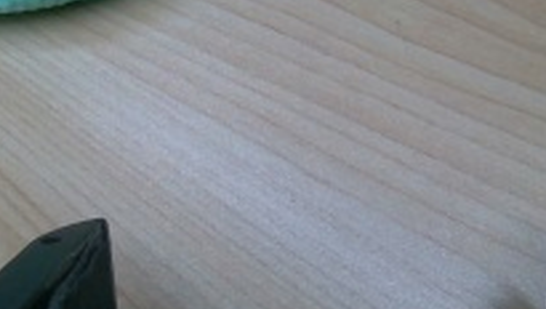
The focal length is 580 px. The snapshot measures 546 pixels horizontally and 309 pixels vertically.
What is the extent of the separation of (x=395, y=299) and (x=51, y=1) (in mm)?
106

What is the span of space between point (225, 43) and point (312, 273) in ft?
0.203

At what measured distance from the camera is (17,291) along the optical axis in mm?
67

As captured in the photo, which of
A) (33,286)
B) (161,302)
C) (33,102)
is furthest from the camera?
(33,102)

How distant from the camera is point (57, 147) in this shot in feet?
0.410

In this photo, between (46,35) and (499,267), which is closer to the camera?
(499,267)

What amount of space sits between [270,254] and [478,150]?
0.165ft

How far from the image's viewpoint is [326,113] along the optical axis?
0.129 metres

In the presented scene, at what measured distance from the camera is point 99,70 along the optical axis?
13.7 centimetres

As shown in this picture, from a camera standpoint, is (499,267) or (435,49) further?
(435,49)

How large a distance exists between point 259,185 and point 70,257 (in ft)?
0.166

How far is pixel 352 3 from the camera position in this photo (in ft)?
0.486

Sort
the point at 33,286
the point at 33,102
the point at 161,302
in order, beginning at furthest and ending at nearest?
the point at 33,102
the point at 161,302
the point at 33,286

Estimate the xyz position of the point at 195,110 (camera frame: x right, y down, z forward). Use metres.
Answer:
(-0.017, -0.009, 0.130)

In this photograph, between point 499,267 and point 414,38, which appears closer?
point 499,267

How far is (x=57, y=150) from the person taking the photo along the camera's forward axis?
0.125 meters

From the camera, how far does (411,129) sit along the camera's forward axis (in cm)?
12.7

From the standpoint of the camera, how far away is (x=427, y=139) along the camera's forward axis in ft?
0.410

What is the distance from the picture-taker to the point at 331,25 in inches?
5.68

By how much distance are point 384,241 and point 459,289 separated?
16mm

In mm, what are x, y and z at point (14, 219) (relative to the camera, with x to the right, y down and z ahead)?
(-51, 13, 115)

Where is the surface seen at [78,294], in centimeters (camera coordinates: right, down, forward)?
(-2.5, 1.8, 7.3)

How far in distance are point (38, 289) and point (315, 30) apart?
9.7 cm
